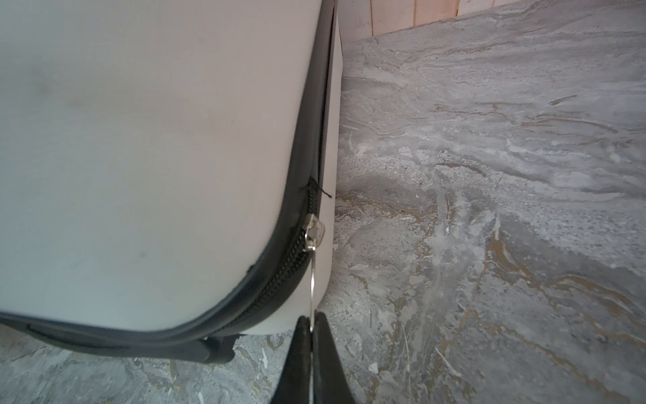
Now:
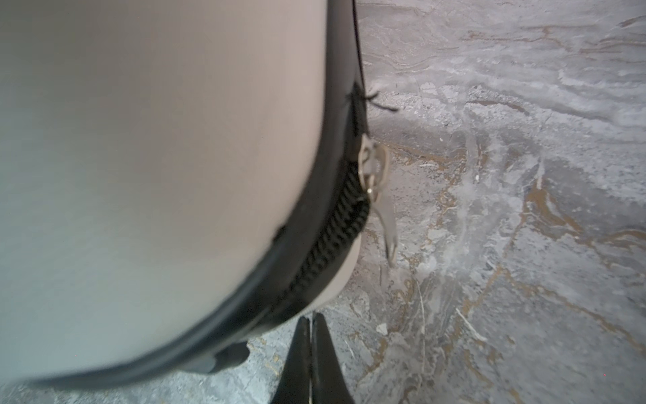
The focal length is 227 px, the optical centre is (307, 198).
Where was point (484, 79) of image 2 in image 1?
[449, 145]
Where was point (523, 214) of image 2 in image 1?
[485, 262]
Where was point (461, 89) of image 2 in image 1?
[431, 153]
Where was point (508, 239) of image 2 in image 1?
[474, 284]
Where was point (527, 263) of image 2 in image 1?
[491, 305]
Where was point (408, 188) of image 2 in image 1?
[391, 239]
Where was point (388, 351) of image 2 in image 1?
[379, 389]
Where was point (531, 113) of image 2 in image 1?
[487, 175]
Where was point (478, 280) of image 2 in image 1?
[452, 321]
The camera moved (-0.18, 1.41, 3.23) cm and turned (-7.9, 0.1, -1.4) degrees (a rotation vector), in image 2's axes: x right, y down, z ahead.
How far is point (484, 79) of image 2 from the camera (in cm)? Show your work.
Same point in image 1: (449, 145)
Lens distortion: small, but non-square pixels can throw off triangulation
Depth by eye ~ 18.4 cm
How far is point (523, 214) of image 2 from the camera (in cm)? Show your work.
Same point in image 1: (485, 262)
Lens distortion: small
Corrected for the turn = (485, 262) rotated by (7.9, -0.1, 1.4) degrees = (478, 233)
Disparity in x = 478 - 523 = -45 px
Pixels from centre = 478 - 307 = 171 px
Depth = (focal length * move right - pixels from centre * move ahead) / disparity = (227 * (-0.18) - 171 * 3.23) / (-45) = (-40.86 - 552.33) / (-45) = -593.19 / (-45) = 13.2 cm
